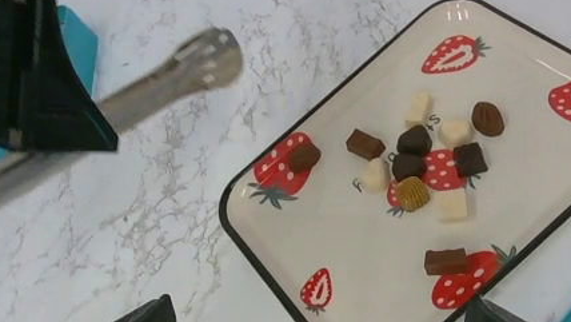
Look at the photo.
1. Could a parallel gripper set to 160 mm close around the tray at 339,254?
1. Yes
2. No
2.
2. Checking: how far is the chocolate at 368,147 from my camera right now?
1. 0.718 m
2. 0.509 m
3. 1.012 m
2.
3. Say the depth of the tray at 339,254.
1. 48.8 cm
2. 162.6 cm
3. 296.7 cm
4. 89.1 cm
1.
